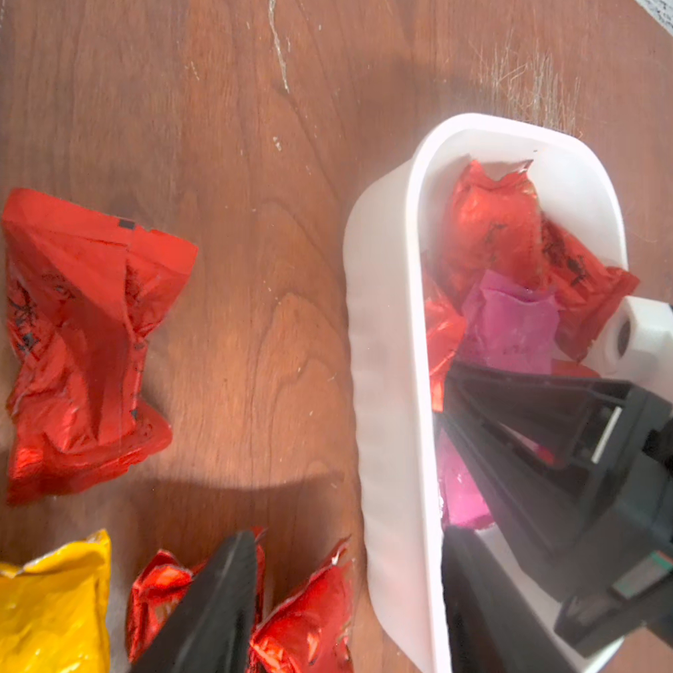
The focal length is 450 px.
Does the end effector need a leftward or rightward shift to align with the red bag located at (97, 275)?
left
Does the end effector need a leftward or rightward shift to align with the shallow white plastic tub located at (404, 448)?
right
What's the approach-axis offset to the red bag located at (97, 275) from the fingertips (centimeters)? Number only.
6.1
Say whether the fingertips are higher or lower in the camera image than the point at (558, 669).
higher
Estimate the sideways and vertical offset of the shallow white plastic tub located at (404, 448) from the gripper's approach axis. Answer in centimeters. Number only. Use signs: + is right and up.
2.1, -4.5
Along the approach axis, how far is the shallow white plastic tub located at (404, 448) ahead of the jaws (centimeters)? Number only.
7.1
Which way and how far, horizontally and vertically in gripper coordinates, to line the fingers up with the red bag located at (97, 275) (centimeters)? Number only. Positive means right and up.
-7.7, 3.0
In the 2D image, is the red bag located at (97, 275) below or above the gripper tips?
above
